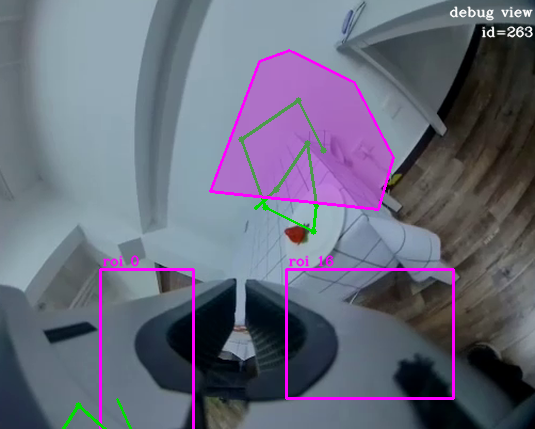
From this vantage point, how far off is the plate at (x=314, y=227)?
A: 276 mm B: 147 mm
A
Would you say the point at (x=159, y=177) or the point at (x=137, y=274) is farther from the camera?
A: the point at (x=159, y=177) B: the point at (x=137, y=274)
B
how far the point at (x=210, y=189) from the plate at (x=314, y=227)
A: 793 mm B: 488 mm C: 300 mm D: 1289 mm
A
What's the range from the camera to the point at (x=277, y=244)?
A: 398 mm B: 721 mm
A
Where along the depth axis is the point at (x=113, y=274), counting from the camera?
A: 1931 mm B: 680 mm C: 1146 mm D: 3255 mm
A
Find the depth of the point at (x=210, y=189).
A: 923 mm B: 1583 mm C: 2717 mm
A
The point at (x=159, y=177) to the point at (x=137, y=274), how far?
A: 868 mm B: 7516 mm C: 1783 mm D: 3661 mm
C
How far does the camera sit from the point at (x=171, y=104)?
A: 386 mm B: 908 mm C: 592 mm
C
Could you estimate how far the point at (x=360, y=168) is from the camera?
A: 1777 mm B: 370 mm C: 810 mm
C
